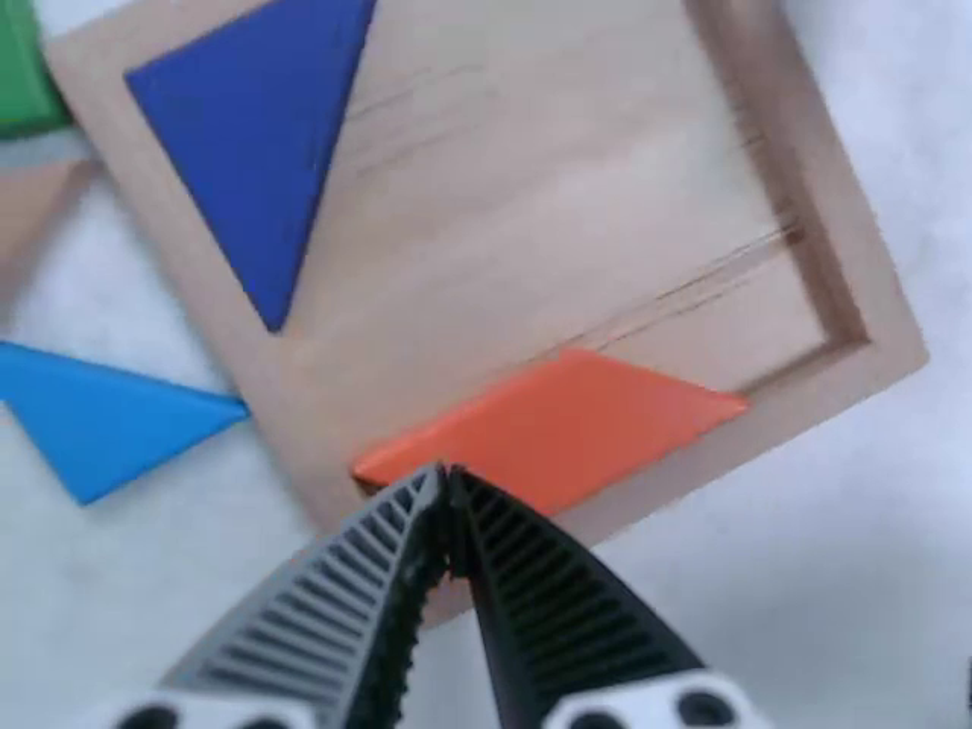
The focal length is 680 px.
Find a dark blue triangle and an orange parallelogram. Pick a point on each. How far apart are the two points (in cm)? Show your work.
Dark blue triangle: at (260, 137), depth ≈ 11.7 cm
Orange parallelogram: at (555, 433), depth ≈ 12.9 cm
Gap across the image ≈ 7.3 cm
Depth gap = 12.9 − 11.7 = 1.2 cm
Total distance = √(gap across the image² + depth gap²) = √(7.3² + 1.2²) = 7.4 cm
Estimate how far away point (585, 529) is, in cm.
13.0
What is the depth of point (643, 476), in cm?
13.0
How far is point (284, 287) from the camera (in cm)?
12.0
